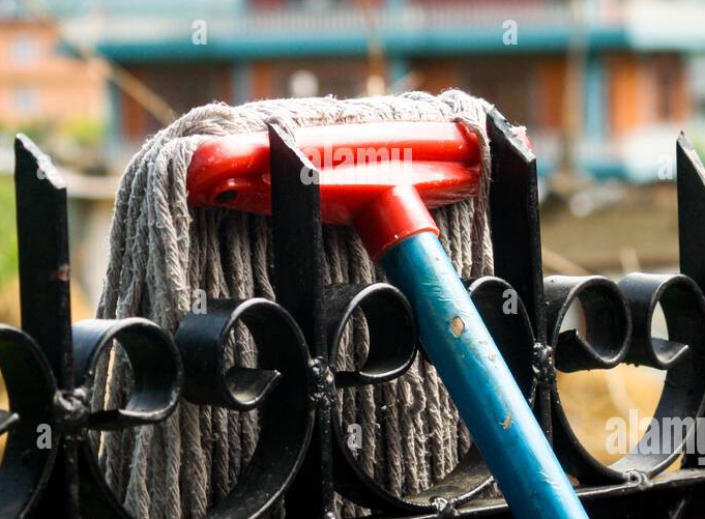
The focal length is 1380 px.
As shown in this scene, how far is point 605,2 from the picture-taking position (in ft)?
108

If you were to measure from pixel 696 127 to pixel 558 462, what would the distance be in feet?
121

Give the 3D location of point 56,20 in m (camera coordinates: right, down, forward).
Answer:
(-0.76, -0.61, 3.52)

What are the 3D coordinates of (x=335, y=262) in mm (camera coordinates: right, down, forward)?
(-18, 3, 1519)

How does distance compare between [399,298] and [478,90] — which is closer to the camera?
[399,298]

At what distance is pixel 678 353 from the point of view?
1.63 m

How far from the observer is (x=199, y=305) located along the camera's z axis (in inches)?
53.8

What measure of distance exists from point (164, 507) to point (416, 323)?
31 centimetres

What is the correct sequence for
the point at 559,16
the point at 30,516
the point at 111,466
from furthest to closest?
the point at 559,16 → the point at 111,466 → the point at 30,516

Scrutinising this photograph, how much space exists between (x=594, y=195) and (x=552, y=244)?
2343 millimetres

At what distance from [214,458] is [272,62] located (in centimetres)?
3068

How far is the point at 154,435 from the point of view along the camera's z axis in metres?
1.43

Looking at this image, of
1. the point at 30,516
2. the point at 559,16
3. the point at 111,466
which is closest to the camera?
the point at 30,516

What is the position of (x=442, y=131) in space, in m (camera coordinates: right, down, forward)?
(0.10, -0.14, 1.51)

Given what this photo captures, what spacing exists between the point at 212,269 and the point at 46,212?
0.23 m

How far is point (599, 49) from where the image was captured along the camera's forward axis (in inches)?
1215

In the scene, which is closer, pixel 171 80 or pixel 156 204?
pixel 156 204

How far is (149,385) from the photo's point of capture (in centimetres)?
129

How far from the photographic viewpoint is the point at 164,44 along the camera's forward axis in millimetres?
31670

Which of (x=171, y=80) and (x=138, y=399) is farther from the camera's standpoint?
(x=171, y=80)

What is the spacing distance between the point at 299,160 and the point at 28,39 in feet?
254

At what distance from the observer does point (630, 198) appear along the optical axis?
859 inches

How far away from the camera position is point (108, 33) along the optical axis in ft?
104
